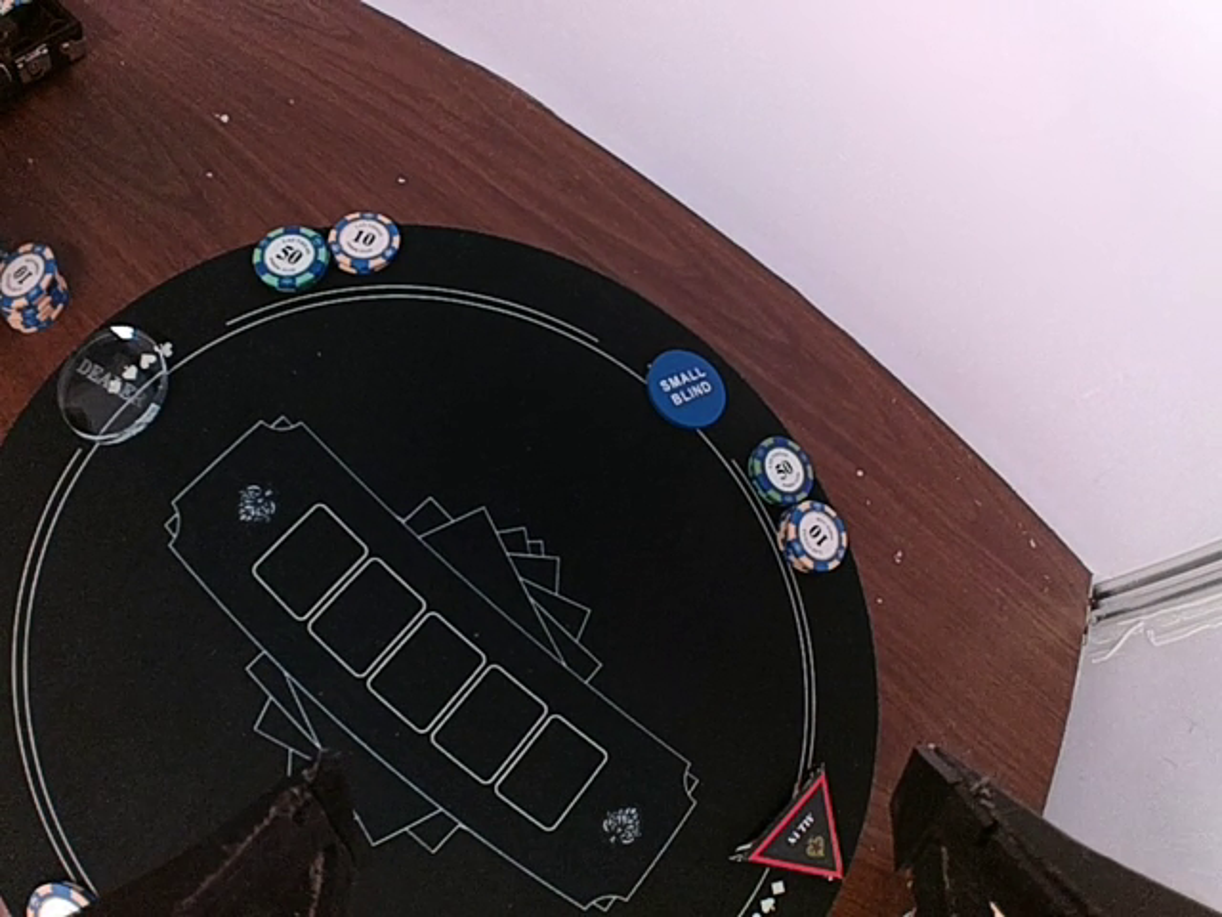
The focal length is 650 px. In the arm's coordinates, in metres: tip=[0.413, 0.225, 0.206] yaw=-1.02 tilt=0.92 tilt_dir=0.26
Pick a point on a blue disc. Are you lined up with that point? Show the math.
Blue disc: pixel (684, 383)
Spot straight below the gripper: (474, 764)
Error right in the picture ~ 0.102 m
Error up in the picture ~ 0.204 m
Picture right, in the arm's axes = (cos(yaw), sin(yaw)) = (cos(-1.02), sin(-1.02)) = (0.523, -0.852)
Picture up, in the arm's axes = (-sin(yaw), cos(yaw)) = (0.852, 0.523)
Move = error right * picture right + error up * picture up = 0.102 * (0.523, -0.852) + 0.204 * (0.852, 0.523) = (0.227, 0.020) m
Goal = tip + move = (0.413, 0.225) + (0.227, 0.020) = (0.640, 0.245) m
Length of the move = sqrt(0.227**2 + 0.020**2) = 0.228 m
Lined up (within 0.02 m)? 0.228 >= 0.02, so no
